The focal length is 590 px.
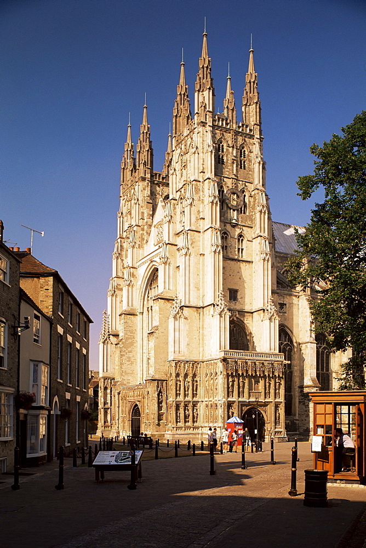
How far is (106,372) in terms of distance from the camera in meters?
68.3

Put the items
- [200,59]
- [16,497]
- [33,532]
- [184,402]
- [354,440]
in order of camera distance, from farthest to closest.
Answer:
[200,59] > [184,402] > [354,440] > [16,497] > [33,532]

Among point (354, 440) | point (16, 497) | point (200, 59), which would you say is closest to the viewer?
point (16, 497)

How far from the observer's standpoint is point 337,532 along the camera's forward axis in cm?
1020

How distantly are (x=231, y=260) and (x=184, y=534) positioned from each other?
49.2 m

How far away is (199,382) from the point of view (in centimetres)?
5441

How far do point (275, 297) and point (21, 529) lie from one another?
51989 millimetres

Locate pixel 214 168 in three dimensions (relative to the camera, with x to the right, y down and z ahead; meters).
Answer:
(3.21, -10.76, 60.03)

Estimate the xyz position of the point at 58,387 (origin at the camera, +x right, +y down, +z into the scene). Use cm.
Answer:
(-586, 532, 2767)

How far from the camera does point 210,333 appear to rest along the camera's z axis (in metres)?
54.7

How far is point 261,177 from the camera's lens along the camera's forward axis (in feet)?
204

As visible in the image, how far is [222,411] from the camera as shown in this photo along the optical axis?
50.3 m

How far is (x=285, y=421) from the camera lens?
57031 millimetres

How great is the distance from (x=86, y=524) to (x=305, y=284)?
18.9 metres

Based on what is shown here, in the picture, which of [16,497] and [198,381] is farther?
[198,381]

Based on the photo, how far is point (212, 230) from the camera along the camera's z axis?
5597 cm

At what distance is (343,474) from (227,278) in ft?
137

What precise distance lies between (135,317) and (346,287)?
1782 inches

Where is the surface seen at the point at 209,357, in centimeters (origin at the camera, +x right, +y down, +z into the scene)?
(240, 766, 5431)

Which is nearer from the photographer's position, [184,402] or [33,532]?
[33,532]

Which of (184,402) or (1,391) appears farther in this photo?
(184,402)

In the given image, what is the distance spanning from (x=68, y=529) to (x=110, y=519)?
1.13 m

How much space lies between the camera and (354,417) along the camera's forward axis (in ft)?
56.6
